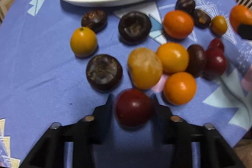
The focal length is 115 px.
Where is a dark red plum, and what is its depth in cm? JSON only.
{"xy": [133, 109], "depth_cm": 9.4}
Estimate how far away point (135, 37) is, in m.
0.141
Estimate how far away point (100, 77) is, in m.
0.115
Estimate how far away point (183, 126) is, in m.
0.066
